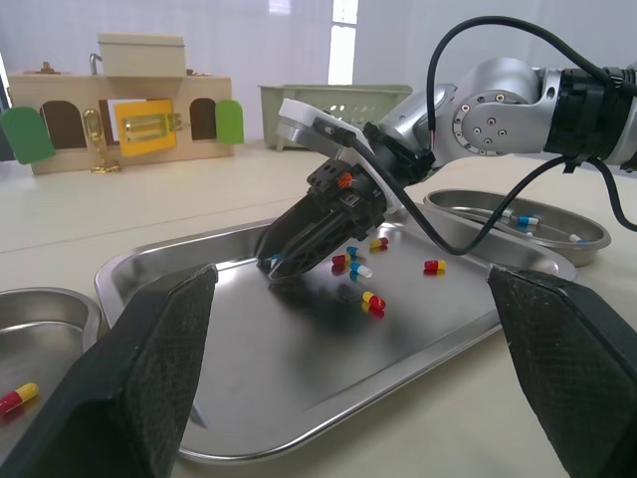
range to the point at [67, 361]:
20.9 centimeters
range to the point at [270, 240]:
31.4 centimeters
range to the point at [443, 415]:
18.3 centimeters
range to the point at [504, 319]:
9.4 centimeters
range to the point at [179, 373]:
7.4 centimeters
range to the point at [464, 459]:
16.2 centimeters
